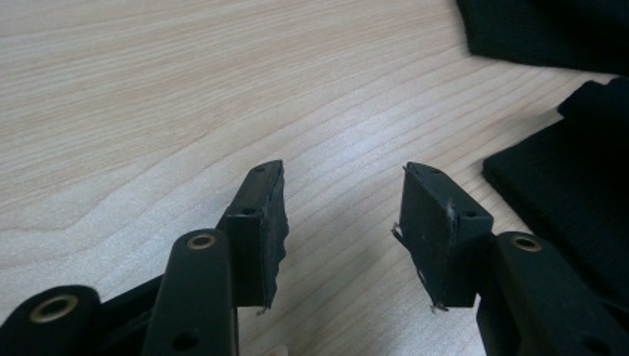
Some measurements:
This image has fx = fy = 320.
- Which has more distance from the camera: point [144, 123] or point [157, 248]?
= point [144, 123]
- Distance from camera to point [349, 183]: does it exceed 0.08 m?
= yep
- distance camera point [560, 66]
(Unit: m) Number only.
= 0.173
